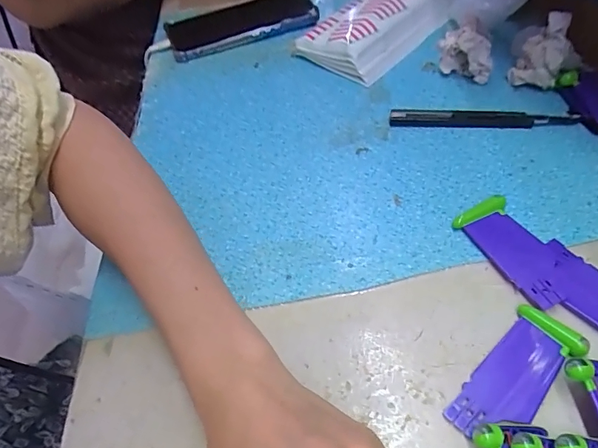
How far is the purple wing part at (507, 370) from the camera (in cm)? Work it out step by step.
Opposite edges: (553, 318), (469, 437)
Actual size across the line of sight ≈ 8.4 cm
Size in pixels = √((553 - 469)² + (437 - 318)²) = 146 px
Focal length ≈ 420 px
Distance = focal length · actual size / size in pixels = 420 · 8.4 / 146 = 24.2 cm
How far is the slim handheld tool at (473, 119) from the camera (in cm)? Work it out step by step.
Opposite edges: (389, 117), (580, 121)
Actual size across the line of sight ≈ 17.0 cm
Size in pixels = √((580 - 389)² + (121 - 117)²) = 191 px
Distance = focal length · actual size / size in pixels = 420 · 17.0 / 191 = 37.4 cm
